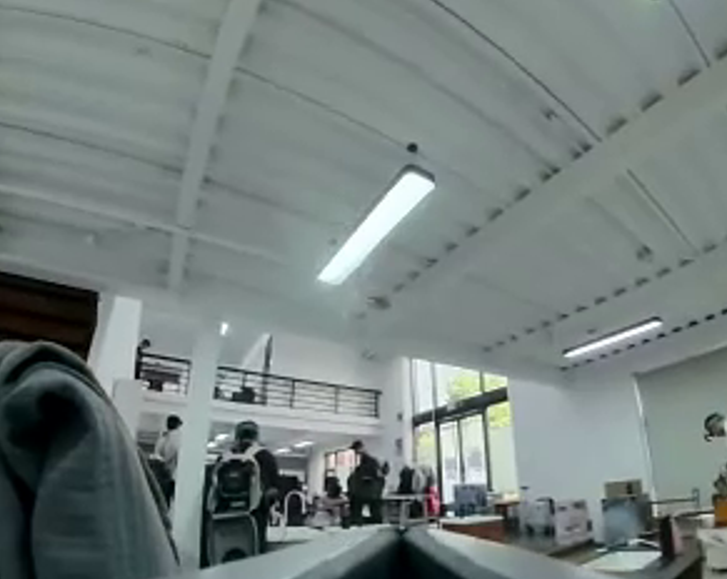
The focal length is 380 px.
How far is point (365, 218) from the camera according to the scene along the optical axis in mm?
2191

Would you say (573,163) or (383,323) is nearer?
(573,163)

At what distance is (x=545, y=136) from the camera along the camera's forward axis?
1.952 metres

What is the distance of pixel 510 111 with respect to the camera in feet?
6.065

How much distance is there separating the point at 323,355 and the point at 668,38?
19.061 feet

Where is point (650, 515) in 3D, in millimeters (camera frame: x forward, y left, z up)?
(3446, -3675, -2827)

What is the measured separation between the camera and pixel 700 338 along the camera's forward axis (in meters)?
3.558

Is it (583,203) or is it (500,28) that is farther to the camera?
(583,203)

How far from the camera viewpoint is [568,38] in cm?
145.3

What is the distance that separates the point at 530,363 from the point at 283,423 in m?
3.749

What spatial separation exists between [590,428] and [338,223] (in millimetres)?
4427

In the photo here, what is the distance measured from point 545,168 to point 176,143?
220.7cm

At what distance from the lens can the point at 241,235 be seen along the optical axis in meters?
2.856

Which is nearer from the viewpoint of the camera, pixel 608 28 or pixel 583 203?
pixel 608 28

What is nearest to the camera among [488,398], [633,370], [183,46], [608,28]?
[608,28]

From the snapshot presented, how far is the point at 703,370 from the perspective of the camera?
11.511 feet

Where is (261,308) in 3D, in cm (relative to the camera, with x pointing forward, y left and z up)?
(359.3, 98.8, -16.8)

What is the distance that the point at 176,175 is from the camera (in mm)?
2310

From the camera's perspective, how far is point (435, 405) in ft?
18.992

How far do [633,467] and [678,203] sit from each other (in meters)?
3.556

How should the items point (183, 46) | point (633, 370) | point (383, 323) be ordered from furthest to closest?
point (633, 370) → point (383, 323) → point (183, 46)

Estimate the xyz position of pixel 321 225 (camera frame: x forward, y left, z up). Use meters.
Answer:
(2.745, 0.309, 0.464)

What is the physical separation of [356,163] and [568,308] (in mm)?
2892
